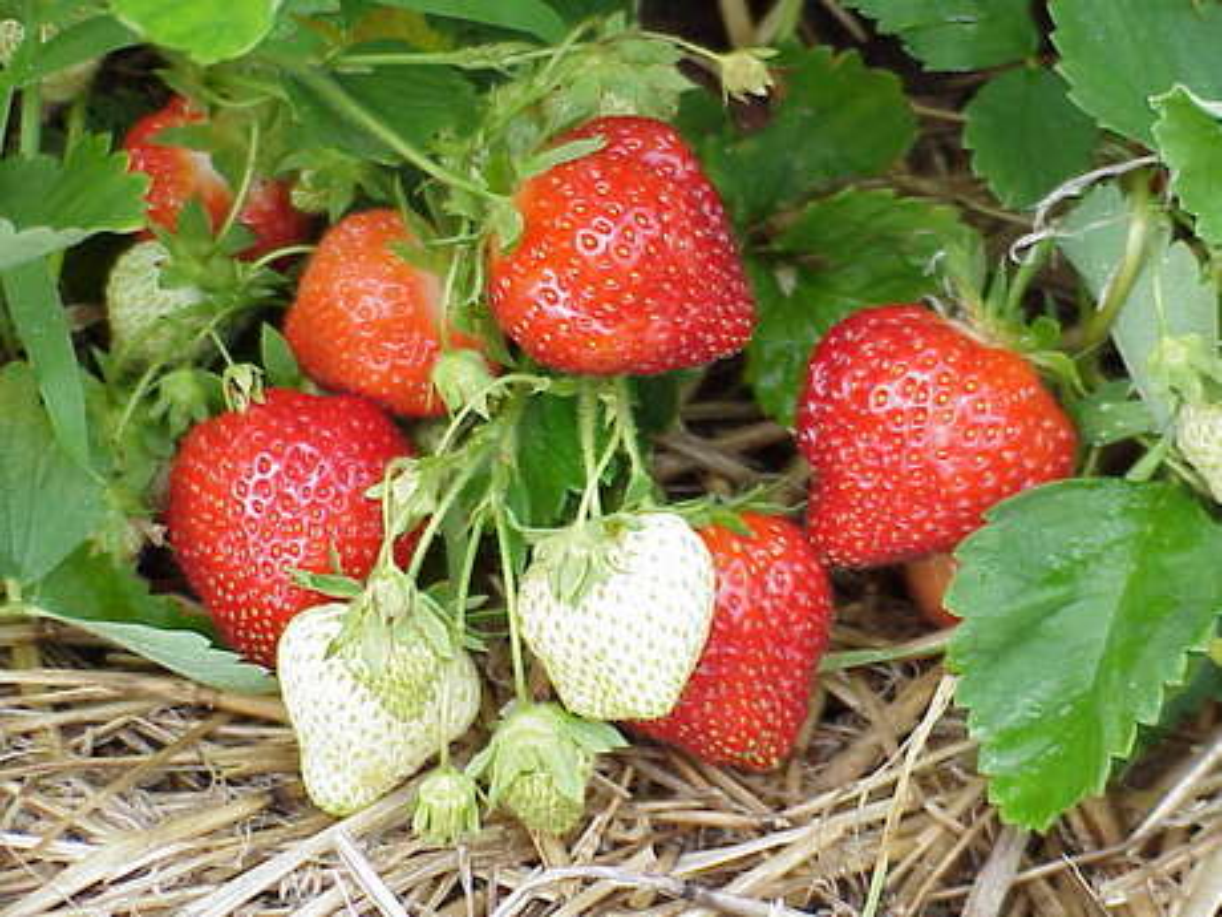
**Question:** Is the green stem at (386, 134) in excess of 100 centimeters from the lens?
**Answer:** no

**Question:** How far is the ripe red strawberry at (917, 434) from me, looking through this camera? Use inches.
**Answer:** ~18.1 inches

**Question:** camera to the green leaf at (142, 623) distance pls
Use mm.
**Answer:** ~473 millimeters

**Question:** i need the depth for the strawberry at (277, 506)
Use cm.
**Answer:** ~46.8 centimeters

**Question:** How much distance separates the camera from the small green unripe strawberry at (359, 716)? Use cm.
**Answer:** ~44.5 centimeters

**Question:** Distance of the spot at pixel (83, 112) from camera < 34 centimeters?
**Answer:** no

